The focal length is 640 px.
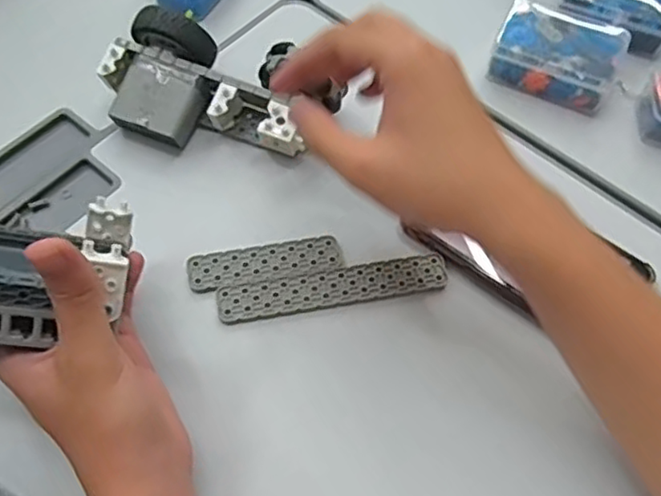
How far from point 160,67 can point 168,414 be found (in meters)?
0.248

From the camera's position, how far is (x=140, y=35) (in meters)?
0.460

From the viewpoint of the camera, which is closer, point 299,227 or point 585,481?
point 585,481

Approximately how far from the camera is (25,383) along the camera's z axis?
308 millimetres

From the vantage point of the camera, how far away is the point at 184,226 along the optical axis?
0.432 metres

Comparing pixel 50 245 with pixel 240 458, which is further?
pixel 240 458

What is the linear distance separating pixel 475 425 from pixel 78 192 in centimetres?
30.9

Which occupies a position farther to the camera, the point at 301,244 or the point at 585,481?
the point at 301,244

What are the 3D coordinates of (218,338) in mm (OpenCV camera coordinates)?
(-69, 55, 388)

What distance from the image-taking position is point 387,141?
314 millimetres

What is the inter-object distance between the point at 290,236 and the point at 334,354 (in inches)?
3.60

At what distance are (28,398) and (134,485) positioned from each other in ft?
0.229

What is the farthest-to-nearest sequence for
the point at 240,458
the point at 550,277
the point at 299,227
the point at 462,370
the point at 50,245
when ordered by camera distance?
the point at 299,227 → the point at 462,370 → the point at 240,458 → the point at 550,277 → the point at 50,245

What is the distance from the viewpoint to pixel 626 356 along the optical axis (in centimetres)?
30.5

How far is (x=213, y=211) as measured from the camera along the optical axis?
1.447ft

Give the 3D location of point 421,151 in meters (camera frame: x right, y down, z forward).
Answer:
(0.044, -0.047, 0.310)

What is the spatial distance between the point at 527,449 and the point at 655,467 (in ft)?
0.237

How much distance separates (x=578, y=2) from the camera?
51.4 cm

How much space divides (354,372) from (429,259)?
0.310 ft

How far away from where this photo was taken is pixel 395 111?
1.026ft

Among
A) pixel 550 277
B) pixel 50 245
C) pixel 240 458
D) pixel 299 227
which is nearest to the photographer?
pixel 50 245

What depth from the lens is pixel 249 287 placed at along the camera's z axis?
409 mm

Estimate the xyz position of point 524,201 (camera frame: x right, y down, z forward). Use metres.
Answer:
(0.093, -0.022, 0.306)
